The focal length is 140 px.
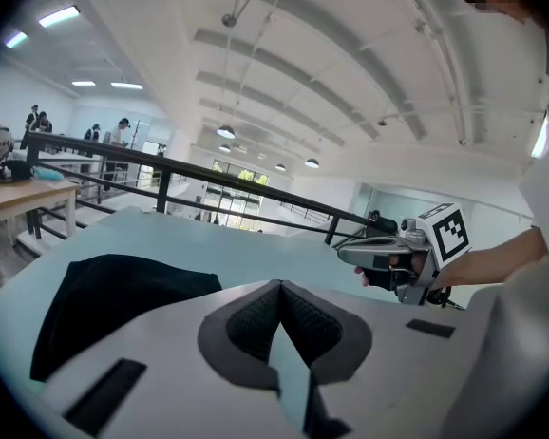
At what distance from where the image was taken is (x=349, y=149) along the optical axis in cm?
494.7

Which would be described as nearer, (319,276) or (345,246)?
(345,246)

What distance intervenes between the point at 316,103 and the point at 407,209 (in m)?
4.775

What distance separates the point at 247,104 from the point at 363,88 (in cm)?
365.2

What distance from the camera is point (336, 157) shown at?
17.780 ft

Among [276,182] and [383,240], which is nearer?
[383,240]

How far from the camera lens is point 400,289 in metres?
0.164

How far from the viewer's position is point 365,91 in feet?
7.213

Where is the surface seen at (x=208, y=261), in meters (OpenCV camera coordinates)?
(-0.200, 0.130, 0.410)

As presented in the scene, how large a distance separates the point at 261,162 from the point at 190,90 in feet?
13.439

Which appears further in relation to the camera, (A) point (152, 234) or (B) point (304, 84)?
(B) point (304, 84)

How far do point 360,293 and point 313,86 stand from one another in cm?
415.0

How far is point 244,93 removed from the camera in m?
3.404

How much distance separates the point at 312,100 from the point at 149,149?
6275mm

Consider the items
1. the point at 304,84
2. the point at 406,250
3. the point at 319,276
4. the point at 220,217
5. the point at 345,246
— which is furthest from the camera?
the point at 220,217

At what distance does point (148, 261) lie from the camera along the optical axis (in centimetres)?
22.9

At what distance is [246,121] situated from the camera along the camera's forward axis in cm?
487.3

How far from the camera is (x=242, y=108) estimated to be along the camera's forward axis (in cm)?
441.2

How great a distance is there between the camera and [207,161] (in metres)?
5.777

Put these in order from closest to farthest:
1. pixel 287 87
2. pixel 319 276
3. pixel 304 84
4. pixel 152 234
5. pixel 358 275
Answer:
pixel 152 234 < pixel 319 276 < pixel 358 275 < pixel 304 84 < pixel 287 87

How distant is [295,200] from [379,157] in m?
4.795

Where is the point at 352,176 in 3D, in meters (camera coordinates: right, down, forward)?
(2.879, -1.566, 4.721)

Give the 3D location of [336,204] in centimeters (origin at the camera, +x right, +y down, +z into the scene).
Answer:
(238.2, -54.8, 520.3)
